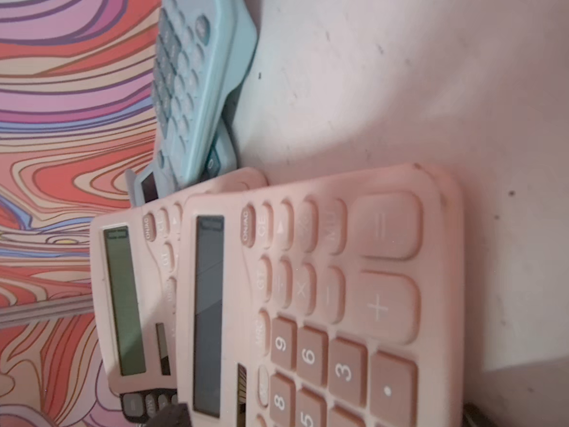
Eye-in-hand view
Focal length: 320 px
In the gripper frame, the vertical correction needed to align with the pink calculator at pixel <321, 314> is one inch up.
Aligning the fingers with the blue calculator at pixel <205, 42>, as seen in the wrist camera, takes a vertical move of four inches up.
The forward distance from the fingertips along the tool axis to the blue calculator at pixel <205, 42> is five inches.
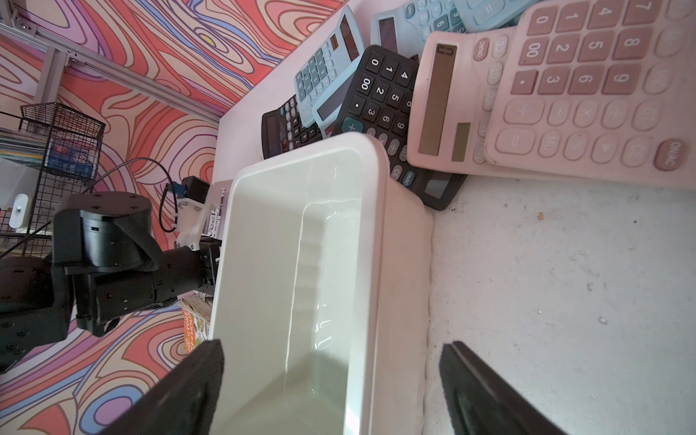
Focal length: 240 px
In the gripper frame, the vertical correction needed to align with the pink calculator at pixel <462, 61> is four inches up.
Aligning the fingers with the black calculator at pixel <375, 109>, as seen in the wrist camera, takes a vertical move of three inches up.
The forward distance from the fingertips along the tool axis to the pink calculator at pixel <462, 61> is eight inches.
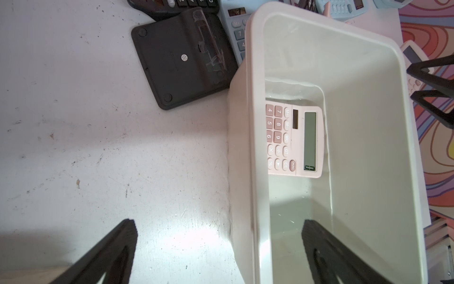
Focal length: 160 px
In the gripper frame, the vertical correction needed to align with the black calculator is six inches up.
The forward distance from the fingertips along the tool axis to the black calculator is nine inches.
